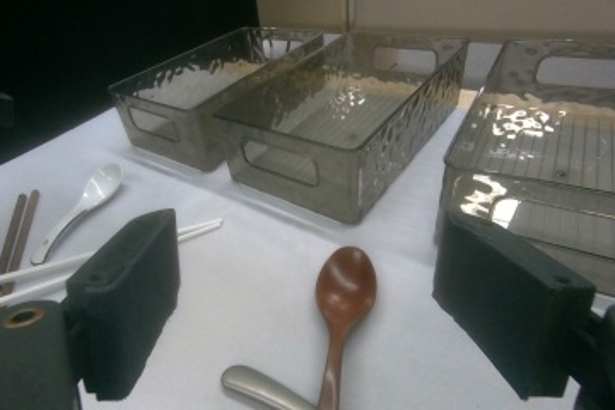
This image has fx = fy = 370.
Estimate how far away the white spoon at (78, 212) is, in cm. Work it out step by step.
True size: about 13.0 cm
Opposite edges: (35, 263), (119, 166)
Size in pixels = sqrt((119 - 35)^2 + (263 - 166)^2) = 128 px
Depth = focal length * true size / size in pixels = 370 * 13.0 / 128 = 37.6 cm
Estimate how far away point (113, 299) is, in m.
0.065
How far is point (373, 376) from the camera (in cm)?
22.0
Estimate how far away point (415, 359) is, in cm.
22.4
